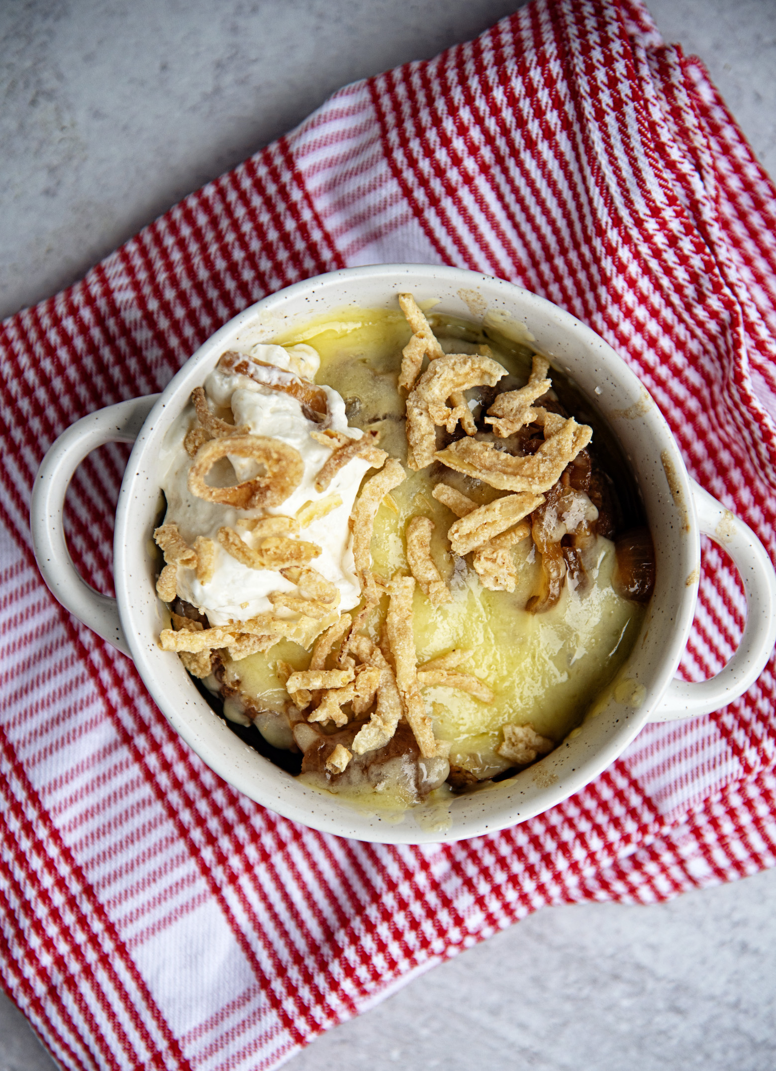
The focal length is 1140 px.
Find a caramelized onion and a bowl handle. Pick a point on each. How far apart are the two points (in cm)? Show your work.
Caramelized onion: pixel (635, 565), depth ≈ 25.7 cm
Bowl handle: pixel (53, 508), depth ≈ 25.3 cm
Gap across the image ≈ 13.1 cm
Depth gap = 25.7 − 25.3 = 0.4 cm
Distance = √(gap across the image² + depth gap²) = √(13.1² + 0.4²) = 13.1 cm
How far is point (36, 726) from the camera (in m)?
0.311
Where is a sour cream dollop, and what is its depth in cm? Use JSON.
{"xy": [211, 516], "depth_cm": 24.2}
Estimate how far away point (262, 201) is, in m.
0.307
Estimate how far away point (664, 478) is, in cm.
25.0
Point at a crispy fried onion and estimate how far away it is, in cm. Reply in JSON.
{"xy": [407, 661], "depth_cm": 24.7}
